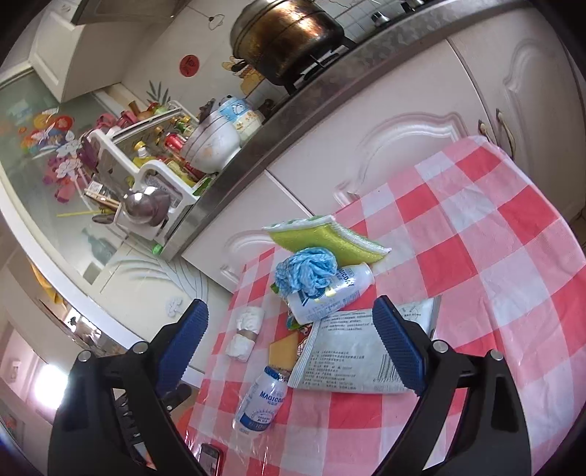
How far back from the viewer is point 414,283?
0.661 feet

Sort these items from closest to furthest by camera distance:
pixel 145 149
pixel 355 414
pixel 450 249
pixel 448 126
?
pixel 355 414 → pixel 450 249 → pixel 448 126 → pixel 145 149

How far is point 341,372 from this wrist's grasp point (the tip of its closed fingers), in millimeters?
101

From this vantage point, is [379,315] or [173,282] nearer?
[379,315]

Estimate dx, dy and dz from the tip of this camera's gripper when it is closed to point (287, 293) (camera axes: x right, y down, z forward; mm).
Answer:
(-4, 25, 122)

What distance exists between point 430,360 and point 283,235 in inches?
7.01

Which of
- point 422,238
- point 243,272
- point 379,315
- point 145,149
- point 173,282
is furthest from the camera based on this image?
point 173,282

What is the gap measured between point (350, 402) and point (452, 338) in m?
0.109

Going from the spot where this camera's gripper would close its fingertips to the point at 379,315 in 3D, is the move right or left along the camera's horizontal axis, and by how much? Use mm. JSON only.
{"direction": "right", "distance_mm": 44}

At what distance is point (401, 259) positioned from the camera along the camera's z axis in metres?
0.233

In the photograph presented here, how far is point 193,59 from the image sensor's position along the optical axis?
643 mm

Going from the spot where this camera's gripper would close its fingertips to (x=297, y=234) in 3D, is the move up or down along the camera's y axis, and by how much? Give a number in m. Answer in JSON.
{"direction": "up", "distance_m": 0.041}

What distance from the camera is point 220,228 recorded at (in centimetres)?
51.6

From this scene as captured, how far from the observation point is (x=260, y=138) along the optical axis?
335 mm

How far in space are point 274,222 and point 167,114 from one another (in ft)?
1.881

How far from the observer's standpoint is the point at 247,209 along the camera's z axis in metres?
0.468

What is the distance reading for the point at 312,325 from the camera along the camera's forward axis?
0.250 meters

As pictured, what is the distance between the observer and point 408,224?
25.6 centimetres

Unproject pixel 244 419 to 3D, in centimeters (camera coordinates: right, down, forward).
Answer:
(-5.0, 20.1, 18.6)

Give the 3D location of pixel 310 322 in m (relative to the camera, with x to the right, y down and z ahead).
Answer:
(0.023, 0.092, 0.233)

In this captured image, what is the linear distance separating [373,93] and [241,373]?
486mm

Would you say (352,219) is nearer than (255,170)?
Yes

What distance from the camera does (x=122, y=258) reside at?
55.0 centimetres

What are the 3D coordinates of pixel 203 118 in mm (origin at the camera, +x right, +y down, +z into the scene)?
(-165, -230, 361)

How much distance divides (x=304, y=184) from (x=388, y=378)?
344mm

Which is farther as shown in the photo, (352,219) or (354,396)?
(352,219)

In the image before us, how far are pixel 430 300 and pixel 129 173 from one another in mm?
631
